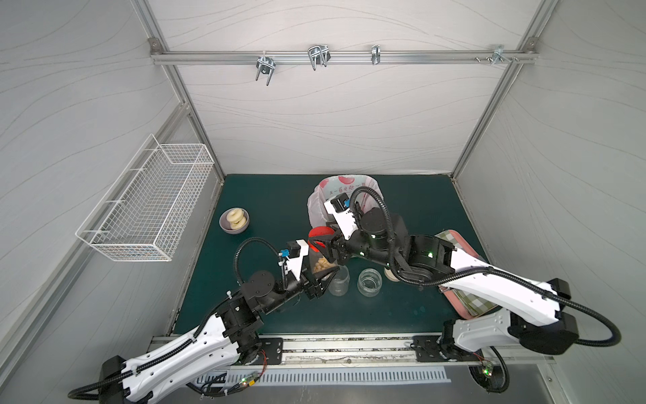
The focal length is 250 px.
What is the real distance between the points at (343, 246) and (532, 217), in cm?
70.7
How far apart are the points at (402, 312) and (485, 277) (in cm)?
47.7
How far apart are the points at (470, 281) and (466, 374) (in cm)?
50.7
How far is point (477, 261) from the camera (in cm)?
44.5
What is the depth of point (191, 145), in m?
0.770
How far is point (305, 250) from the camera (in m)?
0.582
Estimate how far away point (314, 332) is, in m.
0.798
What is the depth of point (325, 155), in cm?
119.3
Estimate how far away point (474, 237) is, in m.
1.024
